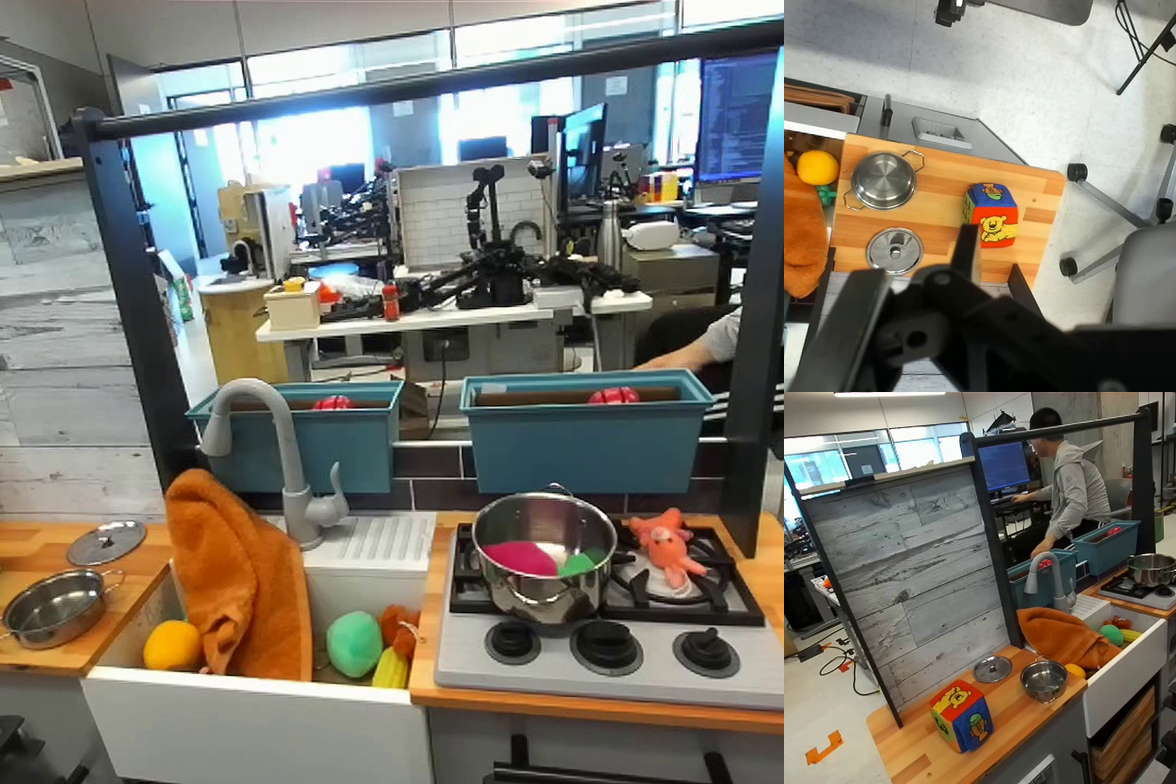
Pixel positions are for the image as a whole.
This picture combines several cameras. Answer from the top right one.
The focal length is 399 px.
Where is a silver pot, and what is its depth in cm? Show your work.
Location: (884, 181)
Edges: (851, 181), (916, 179)
Apparent span = sqrt((916 - 851)^2 + (181 - 179)^2) = 65 px
True span: about 9.7 cm
Depth = focal length * true span / apparent span = 399 * 9.7 / 65 = 59.5 cm
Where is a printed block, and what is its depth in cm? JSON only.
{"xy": [992, 214], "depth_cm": 62.4}
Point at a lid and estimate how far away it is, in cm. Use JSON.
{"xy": [895, 250], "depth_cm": 70.9}
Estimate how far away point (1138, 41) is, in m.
1.429
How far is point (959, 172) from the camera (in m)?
0.695
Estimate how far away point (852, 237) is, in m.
0.686
